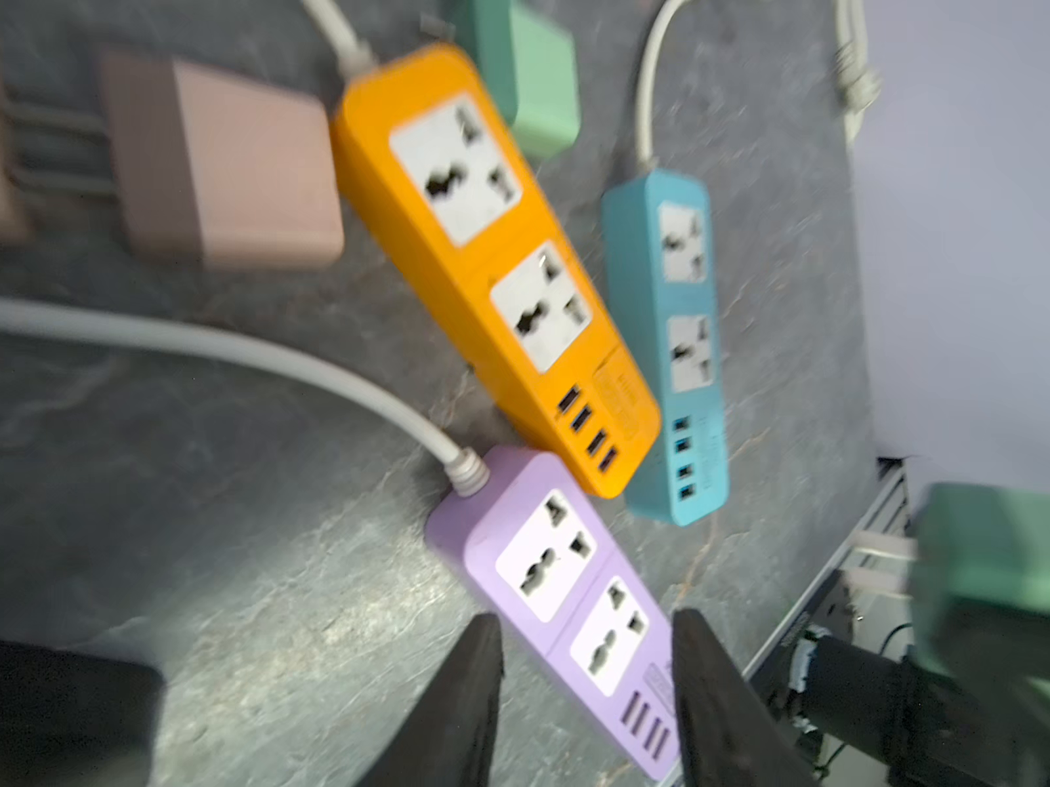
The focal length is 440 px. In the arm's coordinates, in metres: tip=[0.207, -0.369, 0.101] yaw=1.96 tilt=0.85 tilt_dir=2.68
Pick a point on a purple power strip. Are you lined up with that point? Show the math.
Purple power strip: at (525, 539)
Going straight down, the gripper lands at: (433, 558)
Offset right in the image ≈ 0.027 m
Offset up in the image ≈ 0.004 m
Image right, in the arm's axes = (cos(yaw), sin(yaw)) = (cos(1.96), sin(1.96)) = (-0.379, 0.925)
Image up, in the arm's axes = (-sin(yaw), cos(yaw)) = (-0.925, -0.379)
Move = offset right × image right + offset up × image up = 0.027 × (-0.379, 0.925) + 0.004 × (-0.925, -0.379) = (-0.014, 0.023) m
New position = tip + move = (0.207, -0.369) + (-0.014, 0.023) = (0.193, -0.346) m
Length of the move = √((-0.014)² + 0.023²) = 0.027 m
Lined up (within 0.02 m)? 0.027 ≥ 0.02, so no
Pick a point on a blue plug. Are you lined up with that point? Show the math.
Blue plug: at (656, 211)
Going straight down, the gripper lands at: (433, 558)
Offset right in the image ≈ 0.095 m
Offset up in the image ≈ 0.132 m
Image right, in the arm's axes = (cos(yaw), sin(yaw)) = (cos(1.96), sin(1.96)) = (-0.379, 0.925)
Image up, in the arm's axes = (-sin(yaw), cos(yaw)) = (-0.925, -0.379)
Move = offset right × image right + offset up × image up = 0.095 × (-0.379, 0.925) + 0.132 × (-0.925, -0.379) = (-0.158, 0.038) m
New position = tip + move = (0.207, -0.369) + (-0.158, 0.038) = (0.049, -0.331) m
Length of the move = √((-0.158)² + 0.038²) = 0.163 m
Lined up (within 0.02 m)? 0.163 ≥ 0.02, so no
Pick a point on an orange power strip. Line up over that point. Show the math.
Orange power strip: at (437, 181)
Going straight down, the gripper lands at: (433, 558)
Offset right in the image ≈ -0.008 m
Offset up in the image ≈ 0.112 m
Image right, in the arm's axes = (cos(yaw), sin(yaw)) = (cos(1.96), sin(1.96)) = (-0.379, 0.925)
Image up, in the arm's axes = (-sin(yaw), cos(yaw)) = (-0.925, -0.379)
Move = offset right × image right + offset up × image up = -0.008 × (-0.379, 0.925) + 0.112 × (-0.925, -0.379) = (-0.101, -0.050) m
New position = tip + move = (0.207, -0.369) + (-0.101, -0.050) = (0.106, -0.419) m
Length of the move = √((-0.101)² + (-0.050)²) = 0.113 m
Lined up already (within 0.02 m)? 0.113 ≥ 0.02, so no
